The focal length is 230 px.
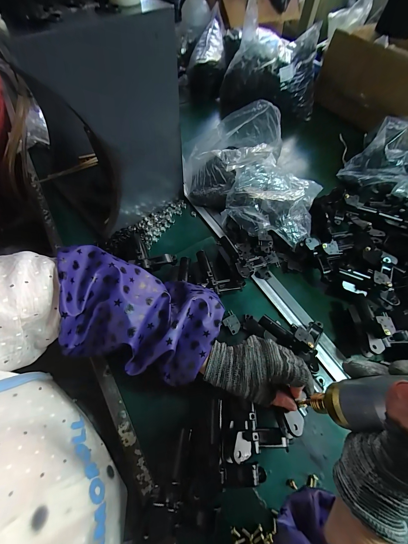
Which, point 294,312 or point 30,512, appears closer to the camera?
point 30,512

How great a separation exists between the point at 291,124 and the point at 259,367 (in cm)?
80.2

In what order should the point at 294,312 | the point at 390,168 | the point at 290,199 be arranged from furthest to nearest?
the point at 390,168
the point at 290,199
the point at 294,312

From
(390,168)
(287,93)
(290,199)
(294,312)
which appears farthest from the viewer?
(287,93)

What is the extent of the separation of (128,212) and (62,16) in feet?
0.84

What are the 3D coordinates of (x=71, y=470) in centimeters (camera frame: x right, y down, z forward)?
(-11.4, 17.1, 19.6)

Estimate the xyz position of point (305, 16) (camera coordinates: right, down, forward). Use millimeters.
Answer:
(337, -848, 751)

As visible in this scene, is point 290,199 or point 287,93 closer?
point 290,199

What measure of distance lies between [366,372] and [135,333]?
0.690 ft

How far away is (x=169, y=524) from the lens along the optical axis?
222 mm

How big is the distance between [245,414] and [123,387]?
17.0 cm

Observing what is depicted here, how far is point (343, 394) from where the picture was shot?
19.4 cm

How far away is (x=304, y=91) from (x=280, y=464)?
2.935 feet

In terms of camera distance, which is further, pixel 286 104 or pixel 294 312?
pixel 286 104

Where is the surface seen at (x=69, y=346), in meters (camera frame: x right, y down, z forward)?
(-0.139, 0.077, 0.234)

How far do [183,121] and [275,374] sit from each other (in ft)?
2.82

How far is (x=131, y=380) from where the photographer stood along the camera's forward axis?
32.6cm

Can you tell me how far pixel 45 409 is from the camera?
8.45 inches

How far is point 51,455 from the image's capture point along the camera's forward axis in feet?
0.62

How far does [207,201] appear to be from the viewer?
48.7 centimetres

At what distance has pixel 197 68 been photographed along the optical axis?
0.73 m

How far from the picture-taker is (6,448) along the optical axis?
168 mm

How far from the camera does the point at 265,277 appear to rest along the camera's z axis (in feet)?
1.35
